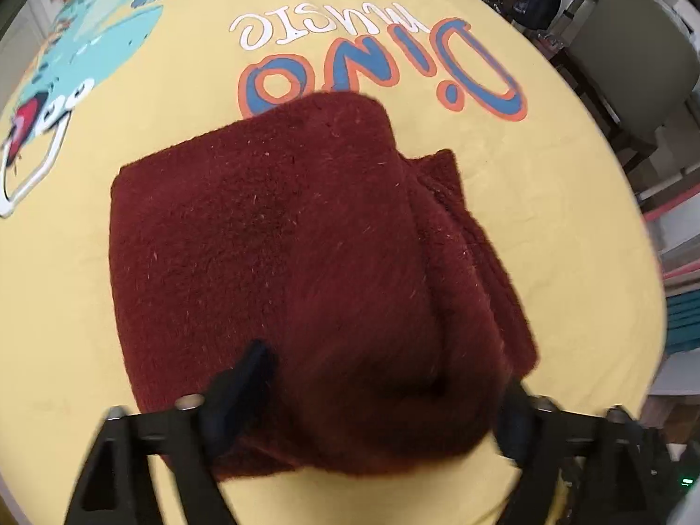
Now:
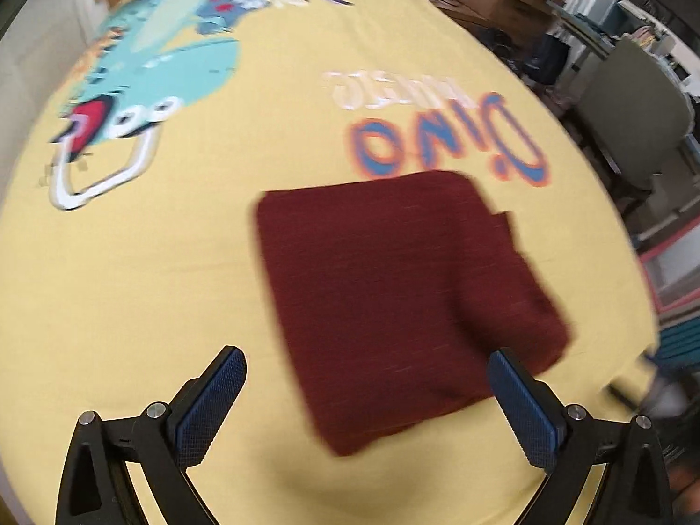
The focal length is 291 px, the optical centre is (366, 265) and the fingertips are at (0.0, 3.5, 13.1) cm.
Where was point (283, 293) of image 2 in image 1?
[115, 290]
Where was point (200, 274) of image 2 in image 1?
[82, 272]
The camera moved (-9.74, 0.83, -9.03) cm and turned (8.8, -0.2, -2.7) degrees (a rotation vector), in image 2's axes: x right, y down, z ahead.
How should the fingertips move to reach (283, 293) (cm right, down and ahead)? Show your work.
In image 1: (115, 290)
Lens distortion: too large to triangulate
Depth ≈ 24.5 cm
Right of the camera ≈ -7.2 cm
Down from the camera ≈ 2.4 cm
From the fingertips = (right, down, depth) - fingertips = (-7.2, 2.4, 24.5) - (0.0, 3.5, 13.1) = (-7.2, -1.1, 11.4) cm
Is that point where the fingertips would close? no
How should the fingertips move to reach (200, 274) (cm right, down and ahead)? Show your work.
In image 1: (82, 272)
Lens distortion: too large to triangulate
Depth ≈ 26.2 cm
Right of the camera ≈ -16.9 cm
Down from the camera ≈ 0.9 cm
From the fingertips = (right, down, depth) - fingertips = (-16.9, 0.9, 26.2) - (0.0, 3.5, 13.1) = (-16.9, -2.6, 13.1) cm
Is that point where the fingertips would close? no
